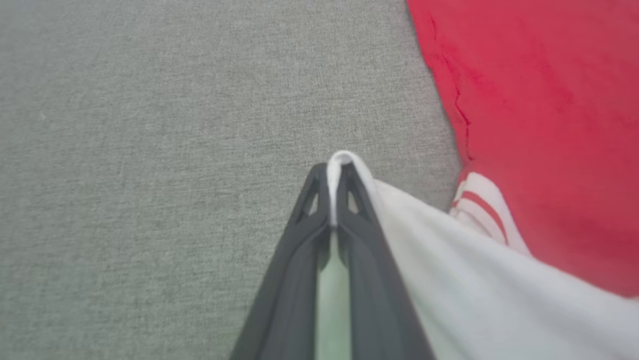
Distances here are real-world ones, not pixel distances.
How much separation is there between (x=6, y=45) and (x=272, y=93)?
8.64 inches

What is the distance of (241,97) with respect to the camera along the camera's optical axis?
0.173m

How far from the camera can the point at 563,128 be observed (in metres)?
0.141

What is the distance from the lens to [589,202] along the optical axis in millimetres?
121

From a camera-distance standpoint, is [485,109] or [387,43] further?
[387,43]

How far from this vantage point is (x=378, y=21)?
7.50 inches

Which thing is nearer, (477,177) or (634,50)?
(477,177)

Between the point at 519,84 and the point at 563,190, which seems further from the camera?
the point at 519,84

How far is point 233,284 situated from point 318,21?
0.160 m

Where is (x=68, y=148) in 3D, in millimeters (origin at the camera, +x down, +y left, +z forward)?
(-17, 131, 172)

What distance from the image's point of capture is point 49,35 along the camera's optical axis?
0.230 meters

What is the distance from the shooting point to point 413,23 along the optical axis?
0.187 m

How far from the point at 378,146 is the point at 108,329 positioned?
13.3 cm

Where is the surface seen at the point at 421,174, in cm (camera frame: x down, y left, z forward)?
(-0.2, -4.6, 14.1)

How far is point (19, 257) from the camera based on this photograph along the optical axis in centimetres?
14.9

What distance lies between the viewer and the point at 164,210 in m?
0.149
